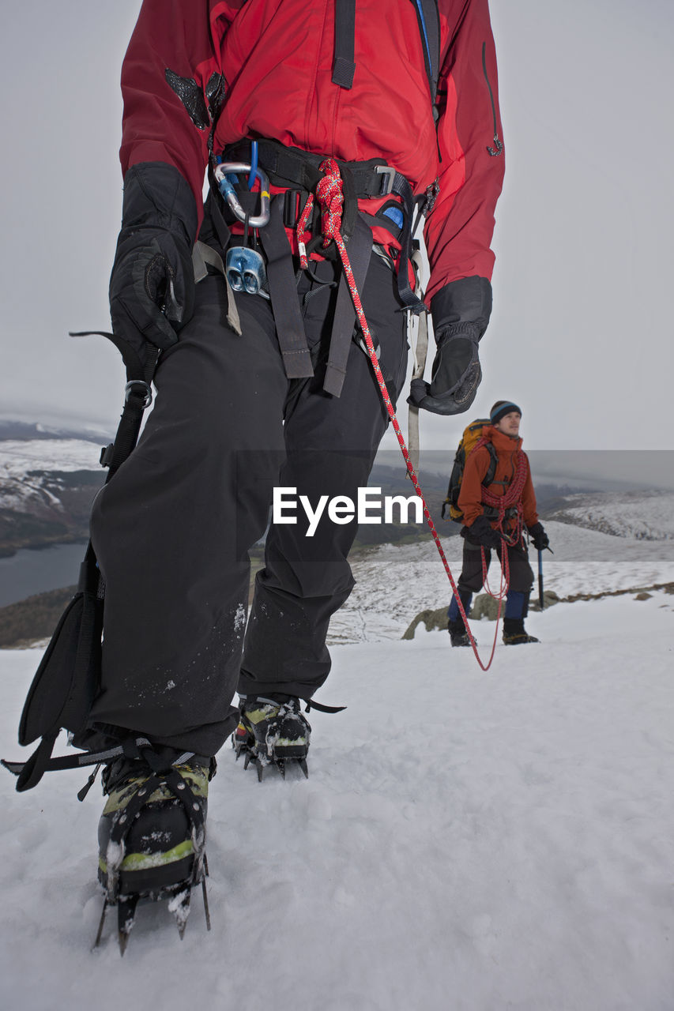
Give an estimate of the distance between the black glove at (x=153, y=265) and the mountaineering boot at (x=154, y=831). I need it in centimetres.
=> 59.8 cm
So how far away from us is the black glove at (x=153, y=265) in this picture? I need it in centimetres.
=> 68.9 cm
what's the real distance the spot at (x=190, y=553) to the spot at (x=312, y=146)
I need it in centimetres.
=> 59.1 cm
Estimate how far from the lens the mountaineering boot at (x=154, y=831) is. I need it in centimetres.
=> 54.7 cm
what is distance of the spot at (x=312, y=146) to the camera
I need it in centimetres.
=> 81.9 cm
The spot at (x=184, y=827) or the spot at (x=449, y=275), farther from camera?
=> the spot at (x=449, y=275)
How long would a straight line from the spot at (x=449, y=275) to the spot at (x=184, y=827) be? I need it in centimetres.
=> 88.0 cm
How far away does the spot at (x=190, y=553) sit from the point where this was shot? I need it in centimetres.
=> 62.6 cm
